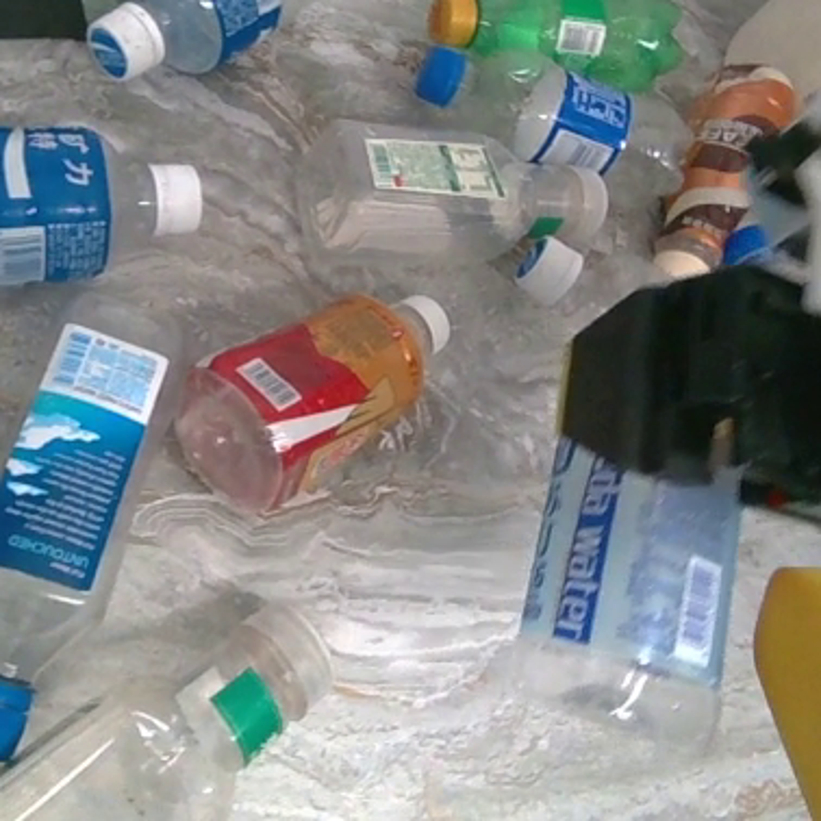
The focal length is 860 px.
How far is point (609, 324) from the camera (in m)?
0.280
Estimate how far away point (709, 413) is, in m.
0.248
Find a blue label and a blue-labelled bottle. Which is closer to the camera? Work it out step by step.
Blue label: at (46, 174), depth ≈ 32.4 cm
Blue-labelled bottle: at (31, 576), depth ≈ 27.4 cm
Compare the depths: 27.4 < 32.4
Closer to the camera: blue-labelled bottle
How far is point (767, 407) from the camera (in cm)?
23.4
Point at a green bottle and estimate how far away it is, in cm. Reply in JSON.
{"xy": [604, 33], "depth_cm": 49.4}
